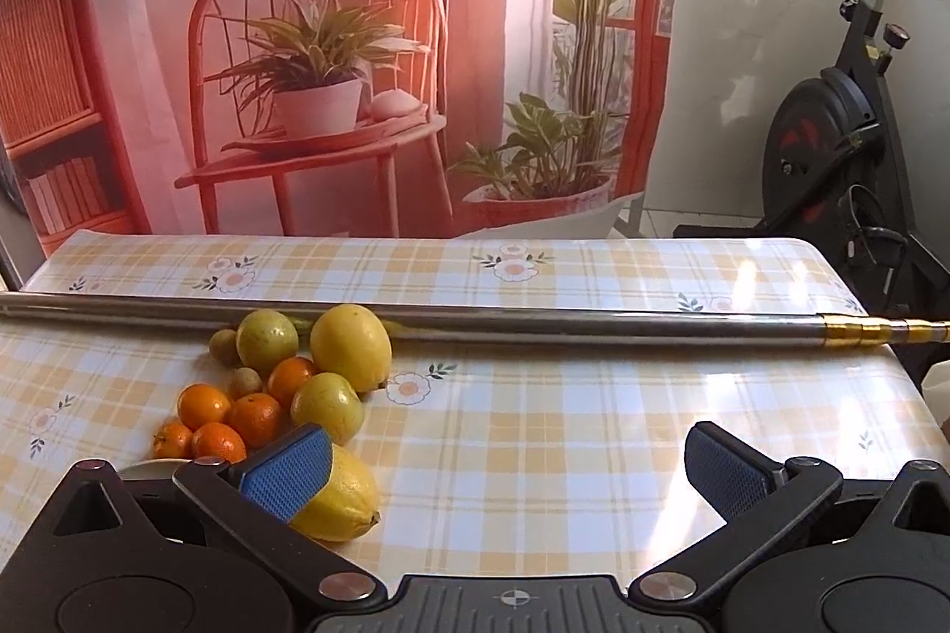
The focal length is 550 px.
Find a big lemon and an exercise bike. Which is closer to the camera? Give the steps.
Big lemon: at (348, 337), depth ~ 34.8 cm
Exercise bike: at (864, 215), depth ~ 70.0 cm
Depths: 34.8 < 70.0
Closer: big lemon
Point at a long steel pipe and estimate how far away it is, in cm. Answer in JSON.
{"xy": [409, 324], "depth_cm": 39.9}
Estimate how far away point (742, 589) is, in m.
0.054
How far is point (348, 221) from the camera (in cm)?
92.0
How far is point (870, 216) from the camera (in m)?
0.698
